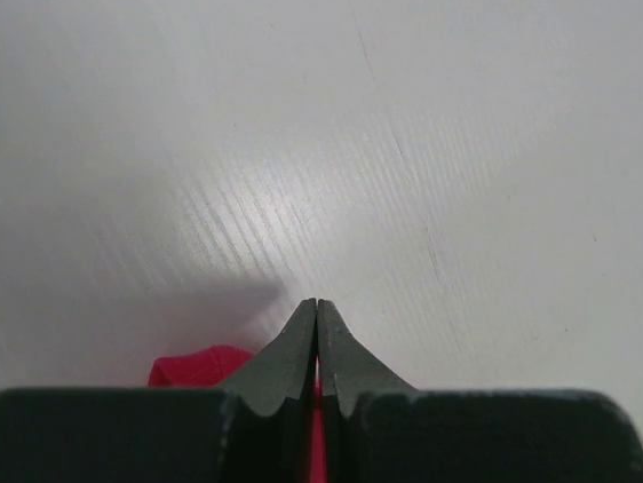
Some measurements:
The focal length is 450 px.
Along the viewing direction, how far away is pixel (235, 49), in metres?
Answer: 0.150 metres.
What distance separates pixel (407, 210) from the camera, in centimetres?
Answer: 18.6 centimetres.
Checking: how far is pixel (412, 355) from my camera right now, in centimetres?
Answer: 19.3 centimetres.
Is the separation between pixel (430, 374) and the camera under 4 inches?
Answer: No.
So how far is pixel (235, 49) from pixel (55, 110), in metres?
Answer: 0.058 metres.
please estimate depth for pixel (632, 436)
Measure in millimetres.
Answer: 30 millimetres.
